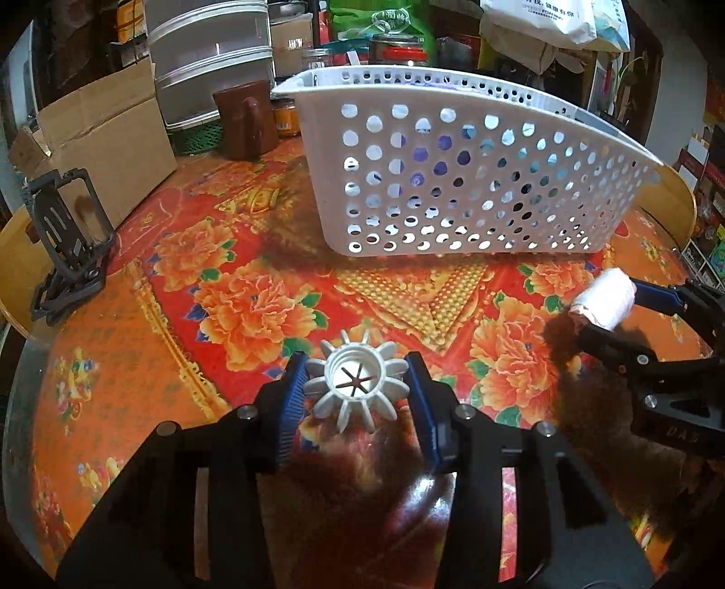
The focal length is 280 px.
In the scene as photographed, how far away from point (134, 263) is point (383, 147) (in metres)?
0.258

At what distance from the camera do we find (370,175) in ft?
0.455

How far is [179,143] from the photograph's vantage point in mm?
396

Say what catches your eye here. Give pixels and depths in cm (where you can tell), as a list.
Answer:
- table (136, 326): 16.8 cm
- cardboard box (104, 136)
- white ribbed ball (358, 385): 11.1 cm
- white plastic basket (453, 181): 14.1 cm
- brown jug (247, 120): 30.6 cm

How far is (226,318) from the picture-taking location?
17.4cm

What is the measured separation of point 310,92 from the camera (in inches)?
3.93

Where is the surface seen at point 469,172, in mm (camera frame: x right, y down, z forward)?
(62, -62, 133)

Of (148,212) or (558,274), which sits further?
(148,212)

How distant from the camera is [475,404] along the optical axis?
132 millimetres

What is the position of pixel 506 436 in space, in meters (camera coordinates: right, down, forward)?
(0.046, 0.046, 0.066)

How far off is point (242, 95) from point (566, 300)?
429 mm

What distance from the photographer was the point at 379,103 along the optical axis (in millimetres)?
105

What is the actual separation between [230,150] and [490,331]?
404 millimetres

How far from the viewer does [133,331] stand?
16.5 cm

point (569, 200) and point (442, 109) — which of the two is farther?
point (569, 200)

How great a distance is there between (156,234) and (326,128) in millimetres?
242

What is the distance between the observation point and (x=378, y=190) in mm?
146

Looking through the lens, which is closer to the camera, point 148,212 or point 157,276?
point 157,276
